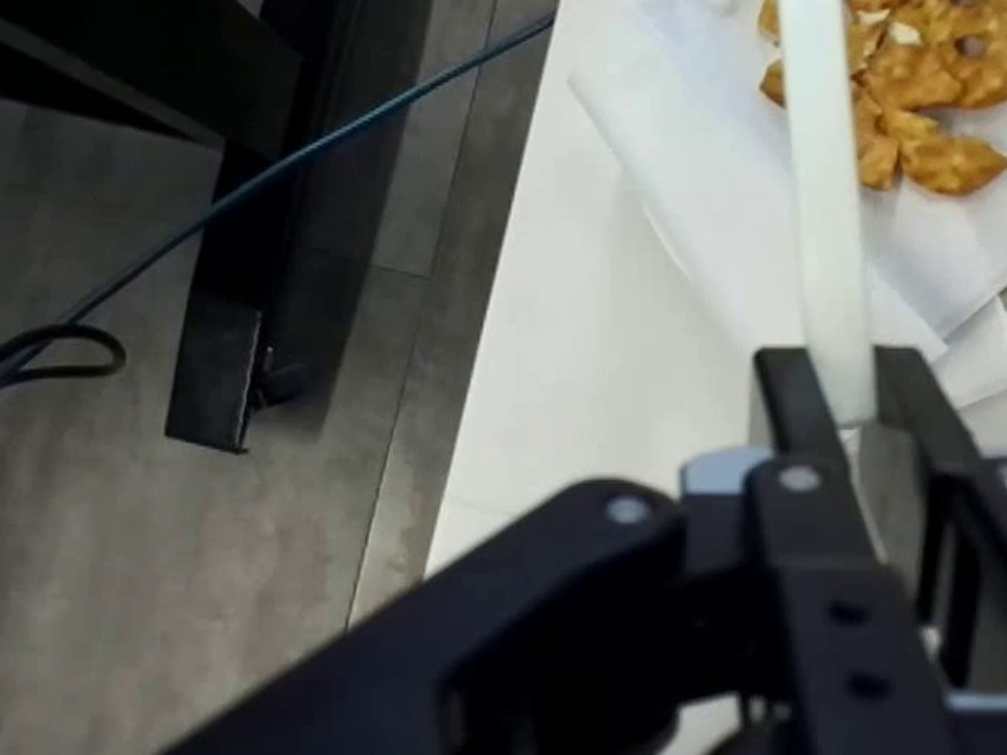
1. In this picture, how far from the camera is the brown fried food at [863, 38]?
From the look of it, the brown fried food at [863, 38] is 33 cm from the camera.
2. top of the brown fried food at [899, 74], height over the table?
Measured up from the table, the highest point of the brown fried food at [899, 74] is at 2 cm.
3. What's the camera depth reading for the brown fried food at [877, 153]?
Seen from the camera, the brown fried food at [877, 153] lies at a depth of 32 cm.
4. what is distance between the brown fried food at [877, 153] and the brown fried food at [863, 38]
Between the brown fried food at [877, 153] and the brown fried food at [863, 38], the distance is 3 cm.
